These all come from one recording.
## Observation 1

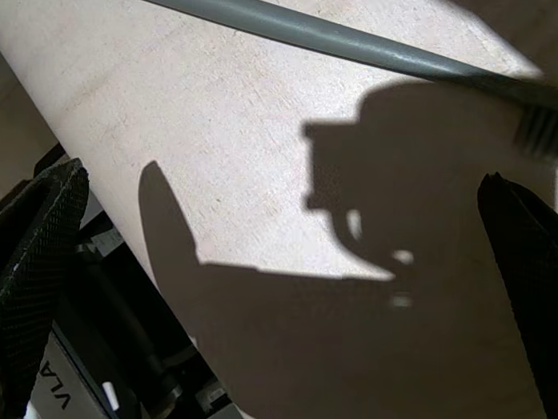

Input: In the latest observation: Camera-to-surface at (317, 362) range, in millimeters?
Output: 160mm
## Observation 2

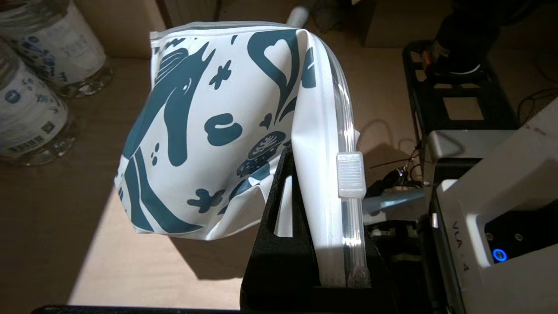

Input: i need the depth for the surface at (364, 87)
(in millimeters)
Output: 1294mm
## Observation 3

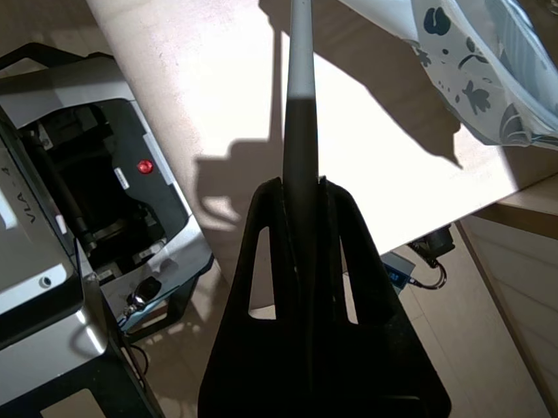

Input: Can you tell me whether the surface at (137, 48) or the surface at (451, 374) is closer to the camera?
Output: The surface at (137, 48)
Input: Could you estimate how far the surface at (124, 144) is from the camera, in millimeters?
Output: 823mm
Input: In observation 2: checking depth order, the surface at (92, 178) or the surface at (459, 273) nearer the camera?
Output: The surface at (92, 178)
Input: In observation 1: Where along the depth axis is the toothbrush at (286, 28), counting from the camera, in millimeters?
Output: 142mm
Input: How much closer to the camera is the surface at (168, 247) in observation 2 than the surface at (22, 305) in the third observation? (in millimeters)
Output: 213mm
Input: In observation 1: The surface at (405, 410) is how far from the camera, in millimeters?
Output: 154mm
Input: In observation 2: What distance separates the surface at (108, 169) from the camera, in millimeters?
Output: 256mm
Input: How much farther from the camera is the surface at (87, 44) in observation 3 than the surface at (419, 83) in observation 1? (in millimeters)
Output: 895mm
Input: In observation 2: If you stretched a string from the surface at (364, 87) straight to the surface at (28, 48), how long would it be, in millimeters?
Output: 1231mm
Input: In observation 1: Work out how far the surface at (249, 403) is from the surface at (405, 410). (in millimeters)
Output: 48mm
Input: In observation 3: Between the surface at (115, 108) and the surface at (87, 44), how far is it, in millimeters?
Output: 348mm
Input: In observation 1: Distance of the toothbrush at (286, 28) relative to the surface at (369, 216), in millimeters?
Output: 57mm
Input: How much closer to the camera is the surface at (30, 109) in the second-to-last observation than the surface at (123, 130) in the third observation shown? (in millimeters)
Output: 600mm
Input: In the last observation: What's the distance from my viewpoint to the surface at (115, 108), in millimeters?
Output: 815mm
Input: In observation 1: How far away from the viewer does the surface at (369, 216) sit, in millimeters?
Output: 150mm
